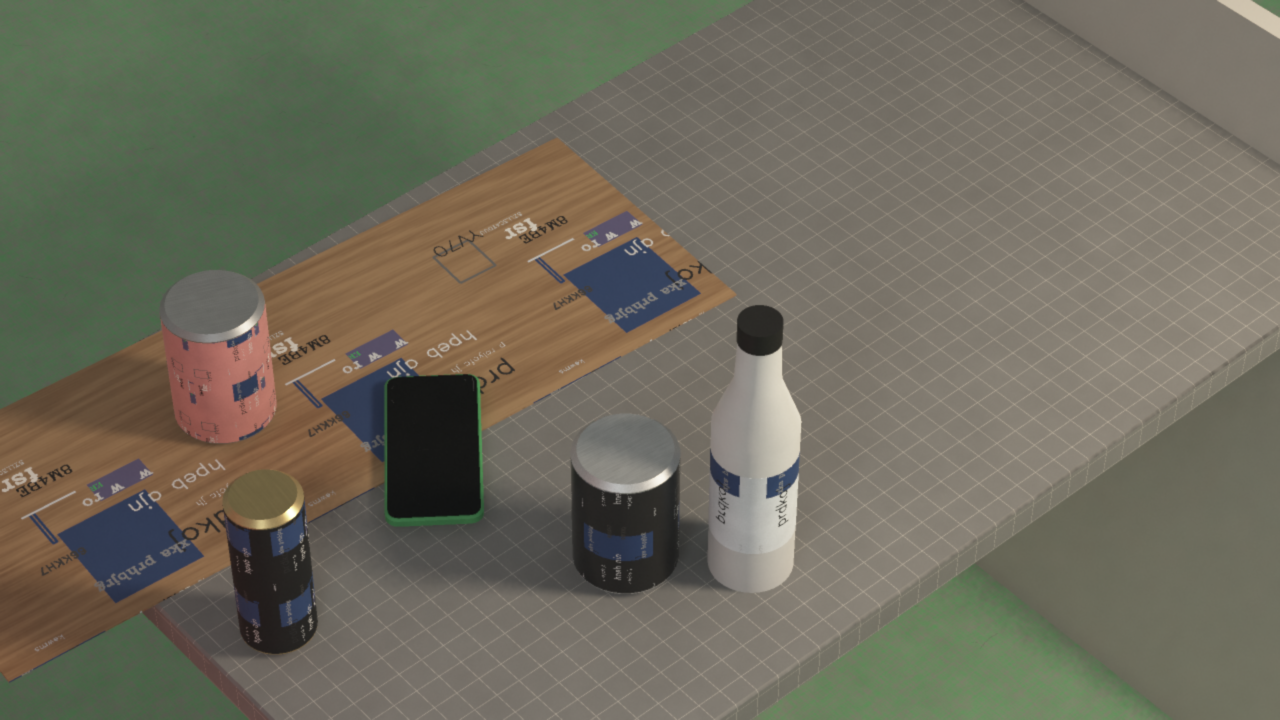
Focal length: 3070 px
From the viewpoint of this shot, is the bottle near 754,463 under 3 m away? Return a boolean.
true
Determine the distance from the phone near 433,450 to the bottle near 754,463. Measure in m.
Estimated: 0.28 m.
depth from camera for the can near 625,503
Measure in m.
That's 2.04 m.
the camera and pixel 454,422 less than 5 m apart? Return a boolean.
true
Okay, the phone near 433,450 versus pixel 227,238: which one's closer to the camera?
The phone near 433,450 is closer to the camera.
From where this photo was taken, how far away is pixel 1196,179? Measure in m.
2.42 m, roughly.
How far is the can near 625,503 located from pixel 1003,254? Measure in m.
roughly 0.46 m
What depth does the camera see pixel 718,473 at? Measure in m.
The depth is 2.05 m.
